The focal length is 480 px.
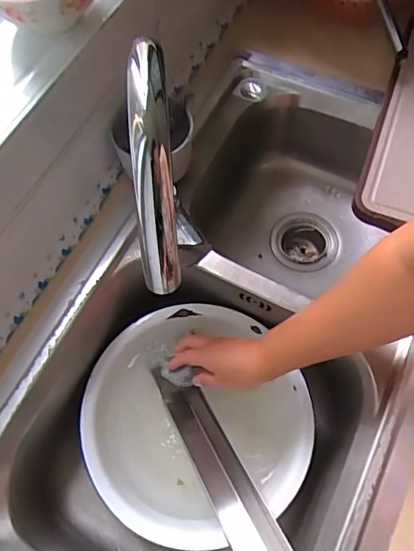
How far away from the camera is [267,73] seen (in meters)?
0.72

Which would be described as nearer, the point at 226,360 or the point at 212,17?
the point at 226,360

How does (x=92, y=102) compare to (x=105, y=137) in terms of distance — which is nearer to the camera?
(x=92, y=102)

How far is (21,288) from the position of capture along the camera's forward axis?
1.957 feet

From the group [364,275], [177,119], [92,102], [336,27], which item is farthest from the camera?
[336,27]

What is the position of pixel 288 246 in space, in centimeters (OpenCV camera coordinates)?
(13.8, -5.1, 82.2)

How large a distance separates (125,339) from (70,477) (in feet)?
0.64

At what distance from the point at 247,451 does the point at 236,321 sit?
175mm

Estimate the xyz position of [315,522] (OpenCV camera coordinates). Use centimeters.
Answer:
(12.2, 27.8, 56.6)

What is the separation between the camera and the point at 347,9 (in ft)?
2.33

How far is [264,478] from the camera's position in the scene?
0.64 metres

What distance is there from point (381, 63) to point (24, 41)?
0.53 metres

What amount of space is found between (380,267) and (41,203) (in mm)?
404

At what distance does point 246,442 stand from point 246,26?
63.1cm

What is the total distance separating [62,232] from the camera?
63.6 cm

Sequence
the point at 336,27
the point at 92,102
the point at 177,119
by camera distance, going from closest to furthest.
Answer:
the point at 92,102 → the point at 177,119 → the point at 336,27

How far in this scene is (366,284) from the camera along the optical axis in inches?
17.86

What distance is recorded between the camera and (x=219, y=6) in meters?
0.75

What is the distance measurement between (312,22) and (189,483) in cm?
68.8

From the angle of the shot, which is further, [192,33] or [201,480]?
[192,33]

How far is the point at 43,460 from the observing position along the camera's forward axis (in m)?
0.61

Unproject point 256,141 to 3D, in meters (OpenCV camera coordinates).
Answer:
(0.078, -0.214, 0.758)

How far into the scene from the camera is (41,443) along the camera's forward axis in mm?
611
